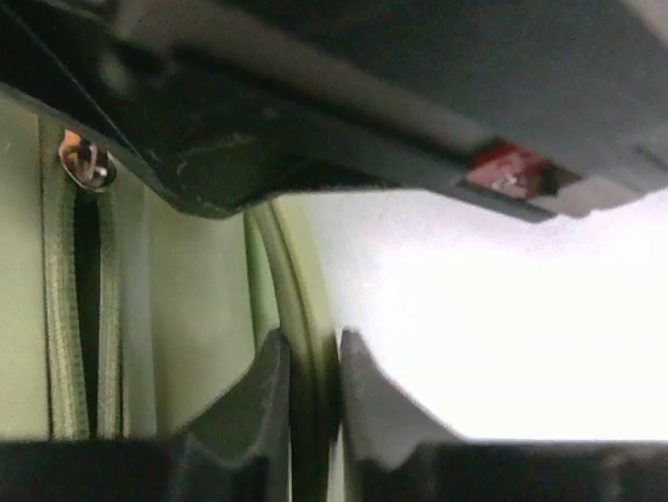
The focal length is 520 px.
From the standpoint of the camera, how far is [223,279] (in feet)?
0.48

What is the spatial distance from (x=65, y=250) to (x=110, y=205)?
1.6 centimetres

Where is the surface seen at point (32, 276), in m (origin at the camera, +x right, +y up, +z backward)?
(-0.057, -0.005, -0.096)

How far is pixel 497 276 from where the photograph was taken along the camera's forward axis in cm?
18.4

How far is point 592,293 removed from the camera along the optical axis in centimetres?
17.2

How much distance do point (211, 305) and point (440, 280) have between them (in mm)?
88

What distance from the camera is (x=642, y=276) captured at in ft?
0.55

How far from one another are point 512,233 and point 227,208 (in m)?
0.12

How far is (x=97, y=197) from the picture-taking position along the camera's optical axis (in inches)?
4.39

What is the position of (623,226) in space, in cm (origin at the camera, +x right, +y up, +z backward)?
(9.5, 0.8, -17.0)

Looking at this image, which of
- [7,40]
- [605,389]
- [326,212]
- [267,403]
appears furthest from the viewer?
[326,212]

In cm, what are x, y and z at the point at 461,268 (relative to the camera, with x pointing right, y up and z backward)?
(4.7, -0.7, -18.9)

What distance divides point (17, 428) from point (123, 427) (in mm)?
22

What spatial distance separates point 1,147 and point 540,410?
170mm

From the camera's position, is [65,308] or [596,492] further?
[65,308]

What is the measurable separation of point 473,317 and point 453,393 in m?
0.03

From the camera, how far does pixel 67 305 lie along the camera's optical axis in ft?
0.33

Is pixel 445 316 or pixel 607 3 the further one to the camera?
pixel 445 316

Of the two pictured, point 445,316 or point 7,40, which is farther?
point 445,316

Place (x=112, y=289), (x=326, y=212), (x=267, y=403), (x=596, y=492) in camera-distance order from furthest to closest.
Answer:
(x=326, y=212) → (x=112, y=289) → (x=267, y=403) → (x=596, y=492)

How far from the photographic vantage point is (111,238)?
113 millimetres

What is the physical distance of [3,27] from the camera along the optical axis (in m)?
0.06

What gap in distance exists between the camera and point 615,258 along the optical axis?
17.0 centimetres
